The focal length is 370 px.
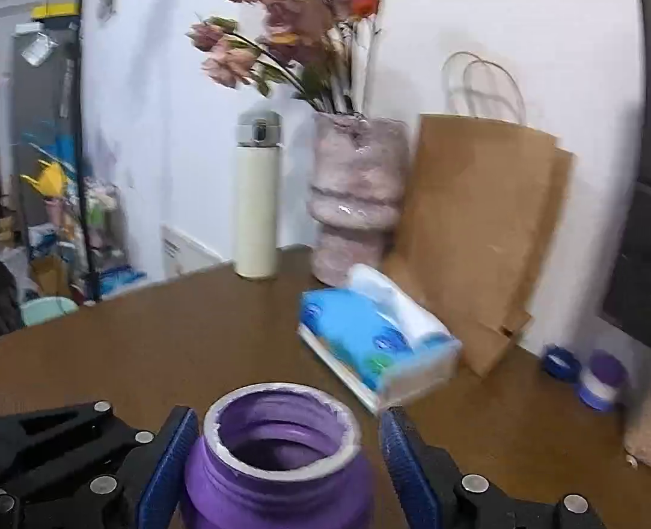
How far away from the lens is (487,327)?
360mm

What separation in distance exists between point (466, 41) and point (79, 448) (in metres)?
0.54

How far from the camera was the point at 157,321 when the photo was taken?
1.297ft

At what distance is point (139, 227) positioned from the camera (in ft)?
4.67

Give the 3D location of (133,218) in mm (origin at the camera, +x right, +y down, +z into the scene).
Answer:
(-819, -221, 1441)

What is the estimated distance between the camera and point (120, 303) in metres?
0.42

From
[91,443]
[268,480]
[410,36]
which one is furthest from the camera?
[410,36]

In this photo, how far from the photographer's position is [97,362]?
1.025 feet

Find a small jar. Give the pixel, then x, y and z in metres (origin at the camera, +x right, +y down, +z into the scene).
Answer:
(602, 379), at (0.317, 0.113, 0.317)

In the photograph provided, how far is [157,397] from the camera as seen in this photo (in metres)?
0.28

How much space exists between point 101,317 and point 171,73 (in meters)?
0.90

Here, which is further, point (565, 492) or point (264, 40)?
point (264, 40)

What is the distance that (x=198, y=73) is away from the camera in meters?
0.85

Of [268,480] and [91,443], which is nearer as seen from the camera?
[268,480]

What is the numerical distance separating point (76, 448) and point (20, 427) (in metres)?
0.02

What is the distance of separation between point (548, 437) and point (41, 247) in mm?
2615

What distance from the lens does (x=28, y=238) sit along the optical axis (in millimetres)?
1932

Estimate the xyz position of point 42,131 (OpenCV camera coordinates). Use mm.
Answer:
(-1764, -939, 1754)
